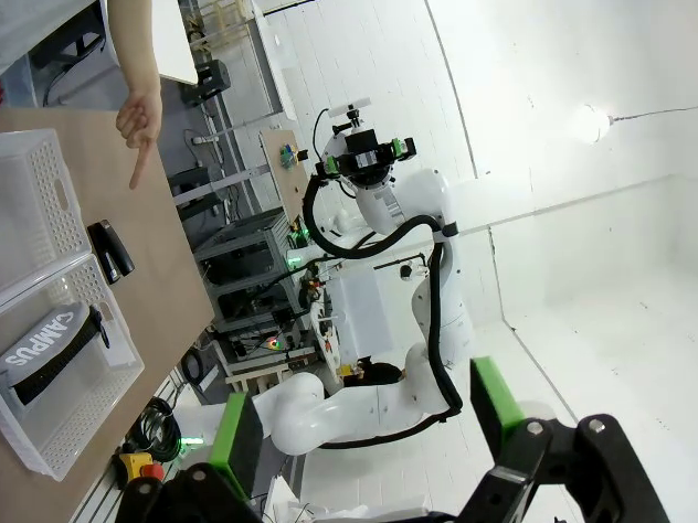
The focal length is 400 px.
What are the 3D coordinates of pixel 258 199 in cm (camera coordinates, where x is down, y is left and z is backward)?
(-64.4, 92.7, -403.7)

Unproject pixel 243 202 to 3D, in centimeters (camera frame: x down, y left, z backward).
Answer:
(-58.5, 104.0, -384.3)

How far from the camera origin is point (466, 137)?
4051mm

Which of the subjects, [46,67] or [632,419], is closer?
[46,67]

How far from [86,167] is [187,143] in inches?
104.25

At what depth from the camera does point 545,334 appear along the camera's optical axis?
4217 millimetres

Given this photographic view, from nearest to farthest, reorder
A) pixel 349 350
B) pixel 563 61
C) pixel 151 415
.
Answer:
pixel 151 415 → pixel 349 350 → pixel 563 61

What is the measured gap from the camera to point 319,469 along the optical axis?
3.407m

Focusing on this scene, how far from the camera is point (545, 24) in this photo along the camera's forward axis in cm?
355.9

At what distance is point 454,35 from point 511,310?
3309 millimetres

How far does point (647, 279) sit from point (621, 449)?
5.665m

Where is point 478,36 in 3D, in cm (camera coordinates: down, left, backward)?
(-241.0, -138.1, -367.6)

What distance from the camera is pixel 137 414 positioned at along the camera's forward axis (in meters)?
0.635

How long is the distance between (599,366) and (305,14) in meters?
4.689

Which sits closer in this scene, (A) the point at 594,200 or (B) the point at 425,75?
(B) the point at 425,75

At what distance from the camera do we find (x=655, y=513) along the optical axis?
5.9 cm

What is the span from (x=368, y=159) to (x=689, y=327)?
4.421 metres

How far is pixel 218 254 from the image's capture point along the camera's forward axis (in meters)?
2.437

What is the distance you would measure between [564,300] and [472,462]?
2.740 m

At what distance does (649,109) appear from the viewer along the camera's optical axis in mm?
3727

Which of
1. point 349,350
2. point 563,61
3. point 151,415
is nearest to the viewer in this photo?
point 151,415

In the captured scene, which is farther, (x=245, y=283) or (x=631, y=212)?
(x=631, y=212)

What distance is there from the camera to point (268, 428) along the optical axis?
2.840 feet
